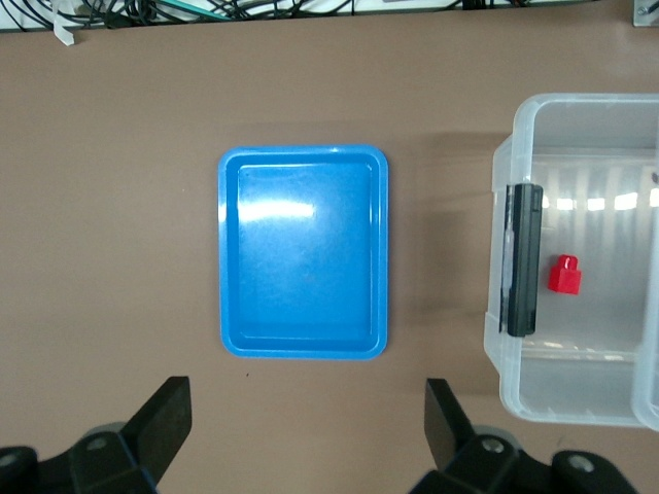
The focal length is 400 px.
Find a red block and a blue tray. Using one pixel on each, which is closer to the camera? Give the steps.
Red block: pixel (563, 277), depth ≈ 58.3 cm
Blue tray: pixel (303, 208), depth ≈ 64.1 cm
Depths: 58.3 < 64.1
Closer: red block
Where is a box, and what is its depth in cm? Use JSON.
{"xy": [580, 364], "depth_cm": 60.6}
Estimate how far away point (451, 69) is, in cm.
61.7
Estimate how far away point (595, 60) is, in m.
0.601
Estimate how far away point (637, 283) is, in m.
0.615
